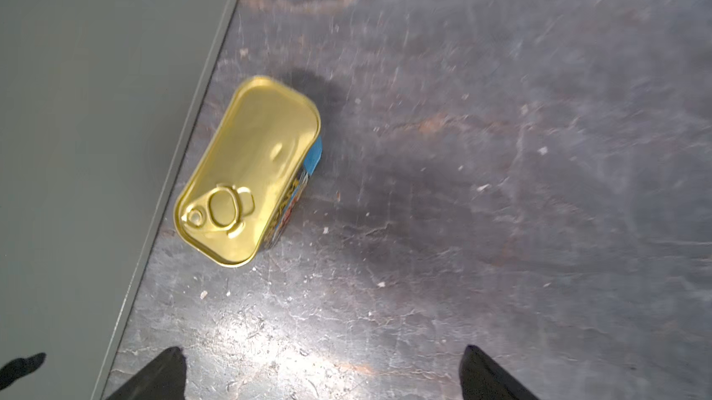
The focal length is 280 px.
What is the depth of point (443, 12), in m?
0.208
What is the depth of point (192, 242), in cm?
16.2
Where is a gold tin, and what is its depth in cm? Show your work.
Position in the image: (238, 197)
Opposite edges: (207, 255), (296, 91)
Size in the image = √((296 - 207)² + (255 - 91)²) = 187 px
Physical size ≈ 10.2 cm
Distance = focal length · physical size / size in the image = 280 · 10.2 / 187 = 15.3 cm
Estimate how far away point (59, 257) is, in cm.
14.7
